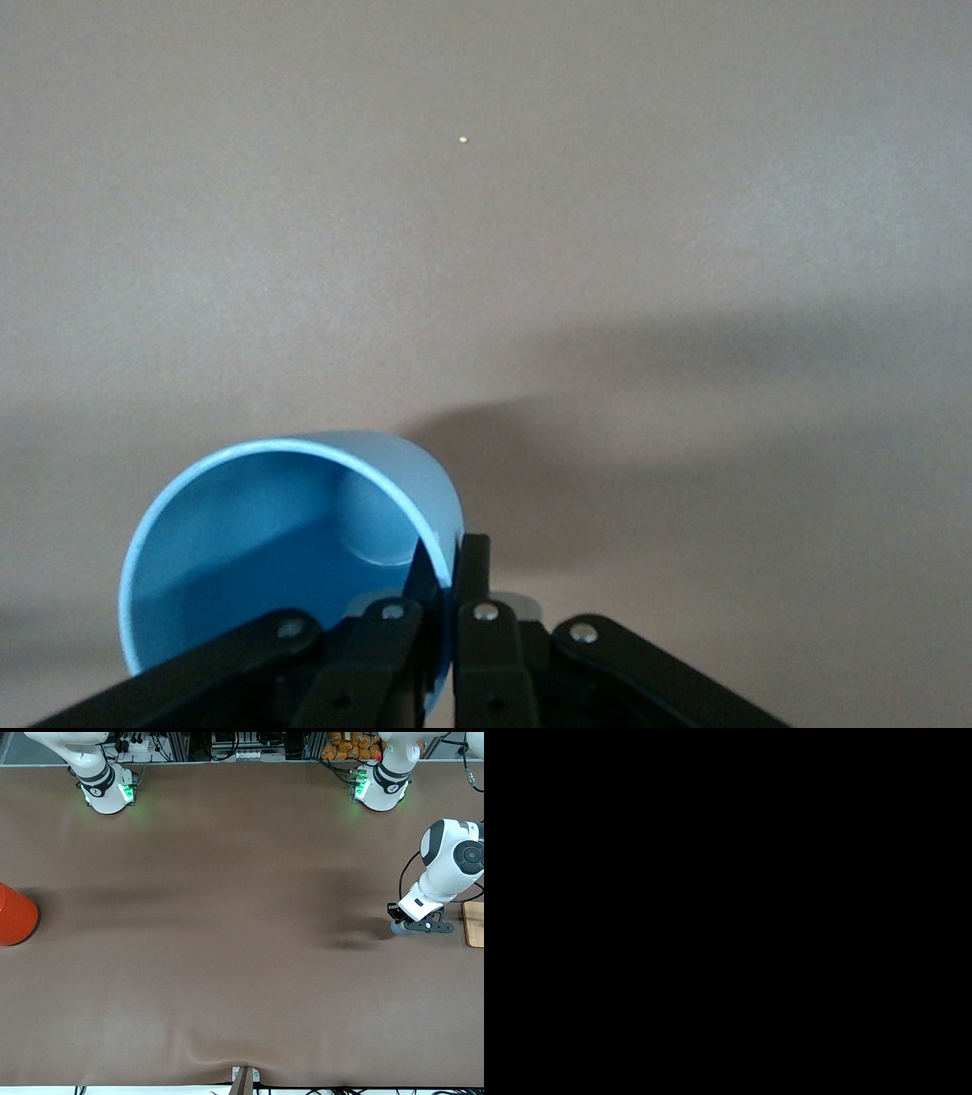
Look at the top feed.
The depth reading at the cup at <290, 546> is 7.6 inches.
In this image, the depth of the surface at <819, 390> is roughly 10.0 inches.
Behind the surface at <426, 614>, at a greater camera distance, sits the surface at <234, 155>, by 5.0 inches.
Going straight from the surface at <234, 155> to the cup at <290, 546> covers 6.6 inches.
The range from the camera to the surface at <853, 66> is 9.6 inches.
